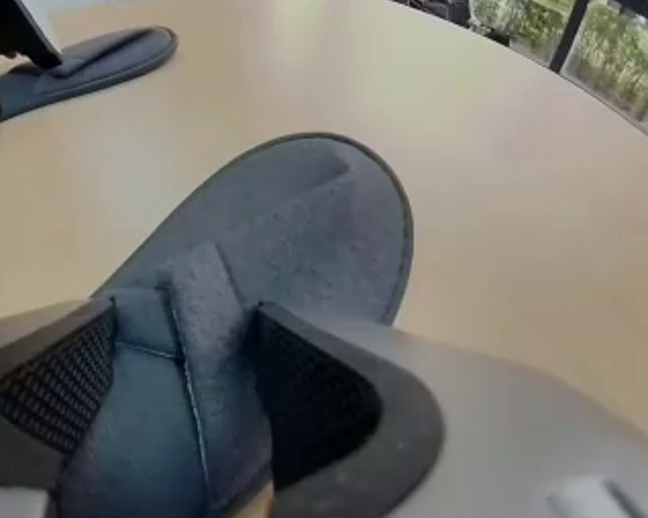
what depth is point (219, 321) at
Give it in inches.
4.0in.
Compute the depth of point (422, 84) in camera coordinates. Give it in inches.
Depth: 11.4in.
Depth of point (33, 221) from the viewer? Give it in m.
It's roughly 0.106m from the lens.
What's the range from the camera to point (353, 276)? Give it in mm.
It's roughly 127mm from the lens.
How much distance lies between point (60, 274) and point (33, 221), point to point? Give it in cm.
Estimated: 3.8cm.
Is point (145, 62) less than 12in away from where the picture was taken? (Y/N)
Y
